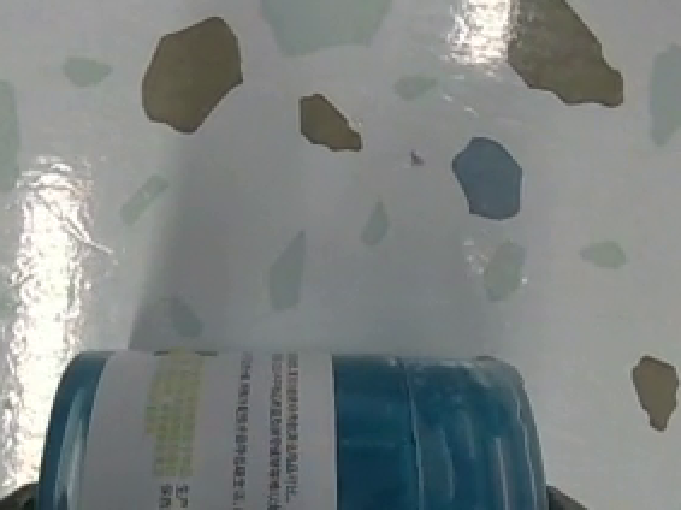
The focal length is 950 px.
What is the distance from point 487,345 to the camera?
0.607 feet

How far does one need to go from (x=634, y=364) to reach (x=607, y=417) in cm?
1.2

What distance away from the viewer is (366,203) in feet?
0.59

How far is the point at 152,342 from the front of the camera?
0.18 meters

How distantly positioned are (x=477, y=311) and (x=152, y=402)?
76mm

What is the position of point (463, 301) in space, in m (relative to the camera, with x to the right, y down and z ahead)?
(0.023, 0.009, 0.184)

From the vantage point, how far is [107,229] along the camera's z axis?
0.18m

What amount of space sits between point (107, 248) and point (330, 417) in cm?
6.9

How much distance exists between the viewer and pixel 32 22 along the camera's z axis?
0.573 feet

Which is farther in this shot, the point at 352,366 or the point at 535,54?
the point at 535,54

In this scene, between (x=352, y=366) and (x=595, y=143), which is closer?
(x=352, y=366)

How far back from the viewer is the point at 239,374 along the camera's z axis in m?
0.14

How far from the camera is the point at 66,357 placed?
181 millimetres

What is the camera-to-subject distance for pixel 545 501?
0.424 ft

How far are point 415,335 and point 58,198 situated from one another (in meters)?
0.07

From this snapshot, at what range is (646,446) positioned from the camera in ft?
0.62

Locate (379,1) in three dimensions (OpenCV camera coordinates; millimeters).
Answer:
(7, -45, 177)

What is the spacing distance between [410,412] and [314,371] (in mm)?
16

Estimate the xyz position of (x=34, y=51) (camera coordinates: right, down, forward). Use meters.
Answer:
(-0.055, -0.036, 0.175)
